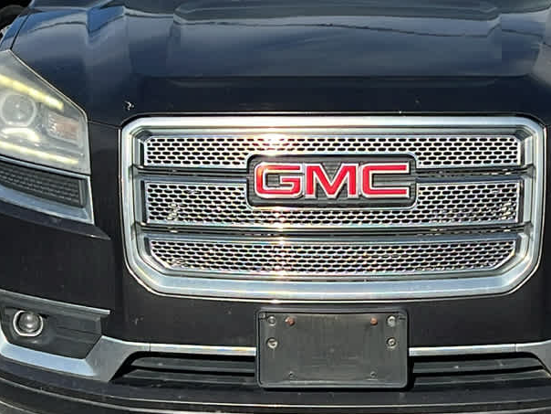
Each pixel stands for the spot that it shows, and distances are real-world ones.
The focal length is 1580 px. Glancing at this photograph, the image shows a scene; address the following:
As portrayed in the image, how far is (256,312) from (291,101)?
0.47m

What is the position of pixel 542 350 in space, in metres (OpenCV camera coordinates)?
(0.59, 0.32, 3.53)

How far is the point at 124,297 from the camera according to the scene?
3577mm

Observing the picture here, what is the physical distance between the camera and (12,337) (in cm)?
376

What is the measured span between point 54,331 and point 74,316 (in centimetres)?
9

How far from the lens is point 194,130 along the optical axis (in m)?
3.55

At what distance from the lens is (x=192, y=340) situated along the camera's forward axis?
3.54 metres

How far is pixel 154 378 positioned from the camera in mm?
3592

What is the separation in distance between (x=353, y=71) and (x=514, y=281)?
0.61 meters

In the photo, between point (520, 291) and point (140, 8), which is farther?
point (140, 8)

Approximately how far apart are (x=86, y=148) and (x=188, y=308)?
1.44 ft

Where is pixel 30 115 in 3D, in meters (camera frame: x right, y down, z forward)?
(-0.59, -0.22, 3.80)

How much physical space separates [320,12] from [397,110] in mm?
784

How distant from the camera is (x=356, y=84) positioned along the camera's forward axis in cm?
359

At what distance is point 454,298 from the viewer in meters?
3.50

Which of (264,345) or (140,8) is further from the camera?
(140,8)

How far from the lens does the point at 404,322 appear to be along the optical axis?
3.50 metres

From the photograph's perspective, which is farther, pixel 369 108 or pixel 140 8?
pixel 140 8

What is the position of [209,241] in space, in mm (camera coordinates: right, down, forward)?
(-149, 78, 3576)

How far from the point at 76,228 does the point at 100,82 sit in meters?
0.36

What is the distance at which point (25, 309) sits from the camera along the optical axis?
3711 millimetres
